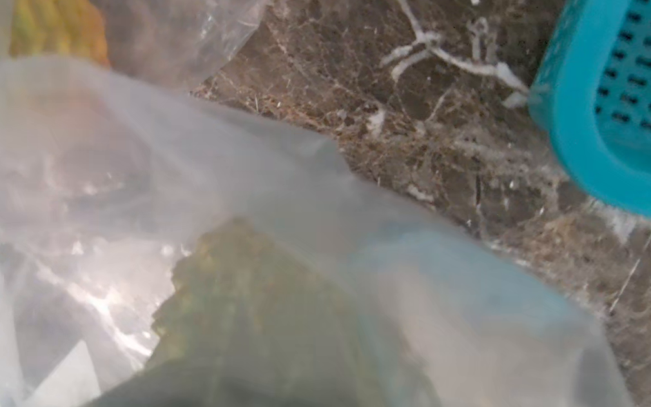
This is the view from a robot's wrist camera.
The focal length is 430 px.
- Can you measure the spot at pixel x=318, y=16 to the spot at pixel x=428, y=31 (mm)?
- Straight line: 62 mm.
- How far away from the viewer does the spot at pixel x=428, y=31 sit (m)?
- Its depth is about 0.266 m.
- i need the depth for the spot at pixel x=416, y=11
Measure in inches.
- It's roughly 10.4 in from the lens.
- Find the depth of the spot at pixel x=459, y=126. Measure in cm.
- I'd estimate 27.4 cm.
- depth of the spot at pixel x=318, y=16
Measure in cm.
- Roughly 26.0 cm from the viewpoint.
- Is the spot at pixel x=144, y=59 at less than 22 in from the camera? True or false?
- true
